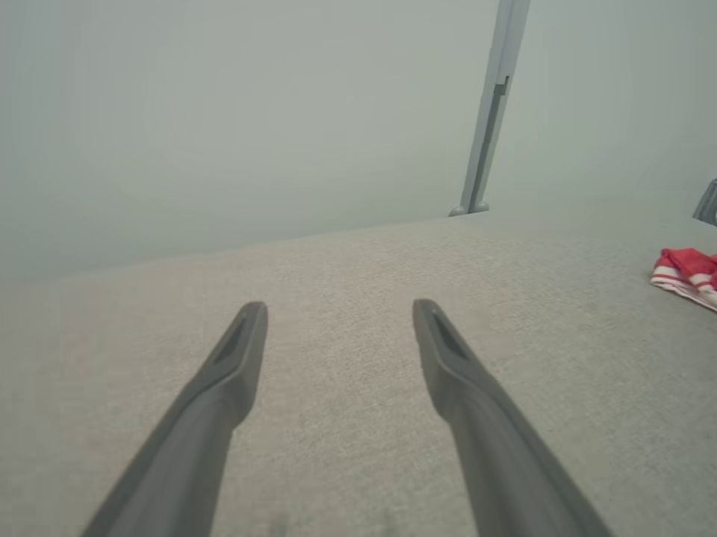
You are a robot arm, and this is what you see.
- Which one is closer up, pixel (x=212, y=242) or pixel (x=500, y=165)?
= pixel (x=212, y=242)
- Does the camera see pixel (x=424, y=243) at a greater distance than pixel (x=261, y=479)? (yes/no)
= yes
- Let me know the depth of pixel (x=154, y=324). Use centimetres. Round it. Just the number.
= 27
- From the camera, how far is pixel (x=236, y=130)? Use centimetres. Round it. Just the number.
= 61
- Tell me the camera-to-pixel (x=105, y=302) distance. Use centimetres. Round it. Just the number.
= 30
